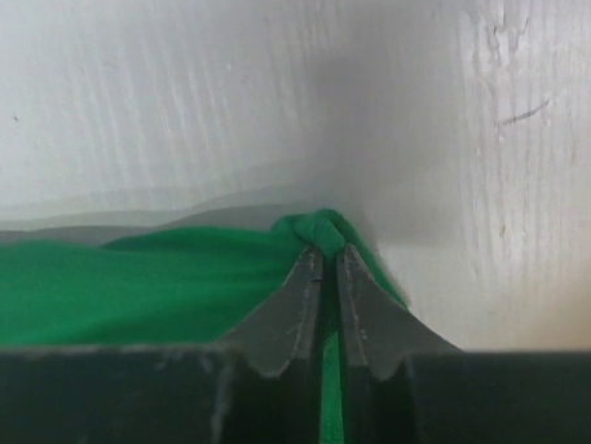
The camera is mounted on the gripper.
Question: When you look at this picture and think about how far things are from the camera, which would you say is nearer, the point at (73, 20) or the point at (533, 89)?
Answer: the point at (533, 89)

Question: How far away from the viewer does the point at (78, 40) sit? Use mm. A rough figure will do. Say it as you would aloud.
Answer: one hundred sixty millimetres

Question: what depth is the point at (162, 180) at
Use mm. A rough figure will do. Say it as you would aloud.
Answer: one hundred seventy-three millimetres

